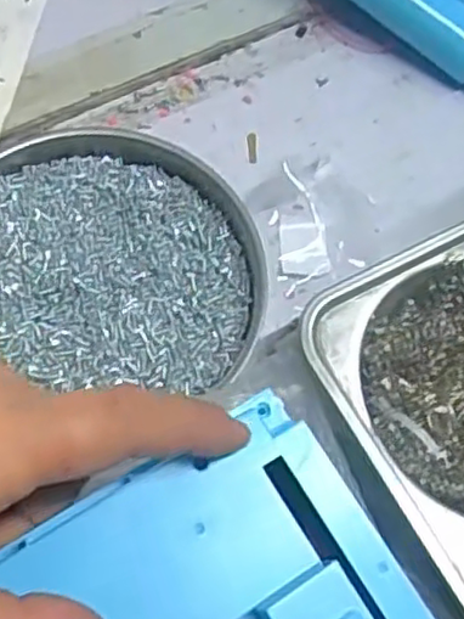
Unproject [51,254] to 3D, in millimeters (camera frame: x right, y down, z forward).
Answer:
(-76, -23, 325)

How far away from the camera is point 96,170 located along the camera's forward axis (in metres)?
0.34

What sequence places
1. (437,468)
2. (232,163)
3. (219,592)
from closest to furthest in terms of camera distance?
(219,592) < (437,468) < (232,163)

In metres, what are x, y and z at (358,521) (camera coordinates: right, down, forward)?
(0.038, 0.063, 0.241)

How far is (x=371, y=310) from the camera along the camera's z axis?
11.70 inches

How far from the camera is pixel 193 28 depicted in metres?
0.39

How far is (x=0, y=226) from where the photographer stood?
0.32 m

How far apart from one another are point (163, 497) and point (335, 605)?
0.06 m

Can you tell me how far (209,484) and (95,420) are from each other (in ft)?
0.16

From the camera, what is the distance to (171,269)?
32.8cm

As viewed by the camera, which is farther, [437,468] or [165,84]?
[165,84]

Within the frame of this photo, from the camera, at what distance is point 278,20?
39.5 centimetres

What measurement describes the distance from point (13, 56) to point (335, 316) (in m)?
0.20

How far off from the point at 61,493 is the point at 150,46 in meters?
0.23

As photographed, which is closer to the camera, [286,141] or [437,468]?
[437,468]

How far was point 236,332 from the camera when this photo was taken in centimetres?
31.7

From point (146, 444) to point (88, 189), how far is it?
0.16 metres

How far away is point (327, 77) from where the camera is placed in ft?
1.27

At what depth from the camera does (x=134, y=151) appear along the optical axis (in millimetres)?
343

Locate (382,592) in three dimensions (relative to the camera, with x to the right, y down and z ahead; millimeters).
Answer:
(43, 81, 234)

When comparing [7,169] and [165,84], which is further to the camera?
[165,84]

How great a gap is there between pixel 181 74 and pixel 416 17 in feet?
0.38

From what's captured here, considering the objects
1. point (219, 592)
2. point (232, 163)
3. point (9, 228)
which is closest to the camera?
point (219, 592)
